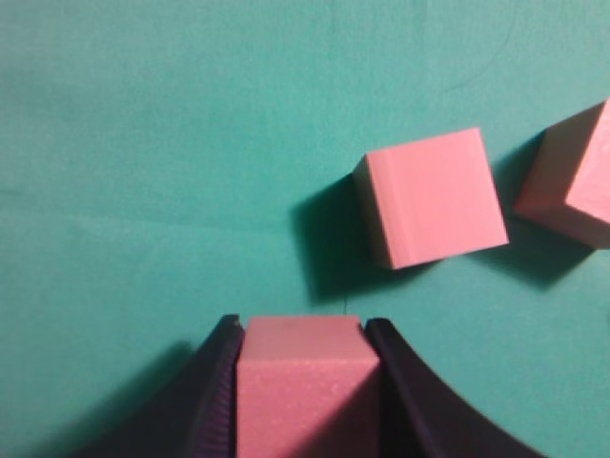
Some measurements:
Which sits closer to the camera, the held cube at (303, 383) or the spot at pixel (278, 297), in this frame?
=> the held cube at (303, 383)
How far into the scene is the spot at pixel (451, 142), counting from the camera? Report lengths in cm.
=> That's 12.0 centimetres.
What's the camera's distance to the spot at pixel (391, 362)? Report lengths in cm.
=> 9.4 centimetres, roughly.
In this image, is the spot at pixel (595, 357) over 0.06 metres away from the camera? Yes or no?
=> Yes.
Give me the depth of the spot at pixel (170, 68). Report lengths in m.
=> 0.152 metres or so.
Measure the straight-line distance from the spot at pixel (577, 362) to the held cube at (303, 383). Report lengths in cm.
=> Estimated: 10.0 centimetres.
